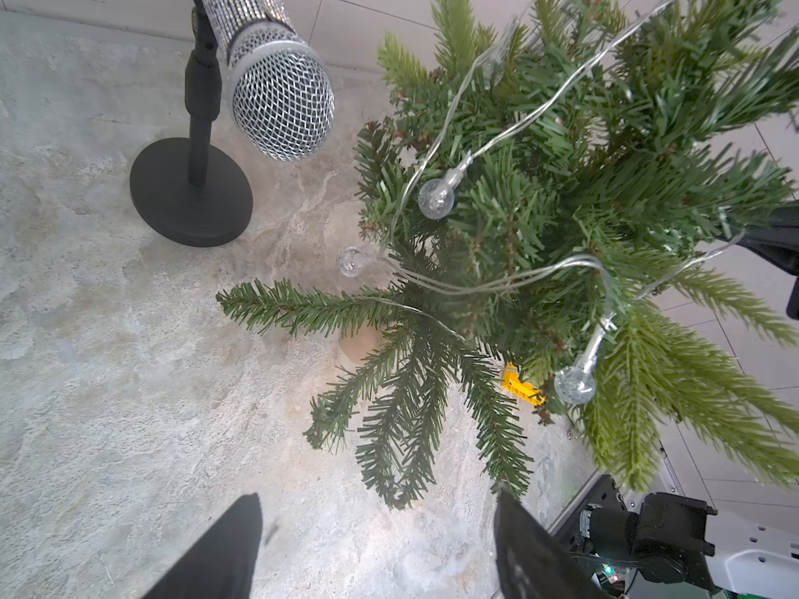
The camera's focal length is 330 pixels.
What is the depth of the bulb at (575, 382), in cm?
16.5
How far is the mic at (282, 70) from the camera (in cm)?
15.0
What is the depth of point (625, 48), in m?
0.153
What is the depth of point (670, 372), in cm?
16.9
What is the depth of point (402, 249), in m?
0.183
